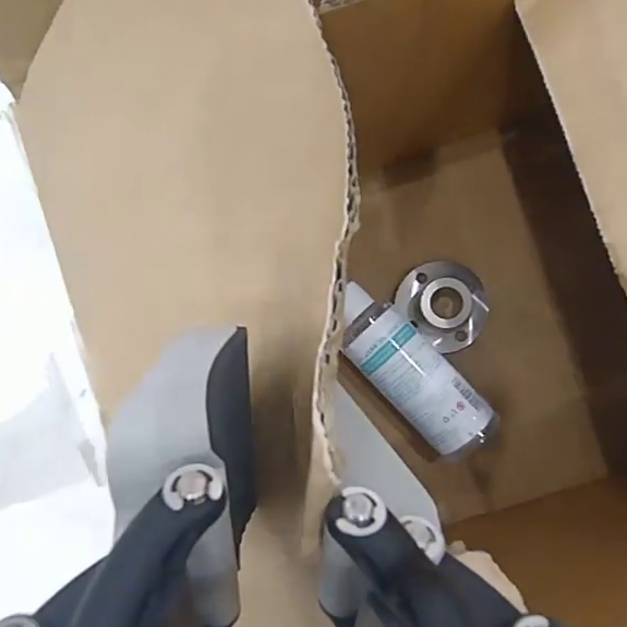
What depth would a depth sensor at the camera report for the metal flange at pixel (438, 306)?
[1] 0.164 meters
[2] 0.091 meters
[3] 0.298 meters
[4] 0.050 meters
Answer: [3] 0.298 meters
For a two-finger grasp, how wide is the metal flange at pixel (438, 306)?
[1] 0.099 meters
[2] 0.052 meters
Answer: [2] 0.052 meters
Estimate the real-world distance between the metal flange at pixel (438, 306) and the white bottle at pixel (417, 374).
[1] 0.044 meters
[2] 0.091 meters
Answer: [1] 0.044 meters
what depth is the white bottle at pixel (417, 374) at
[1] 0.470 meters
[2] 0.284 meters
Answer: [2] 0.284 meters
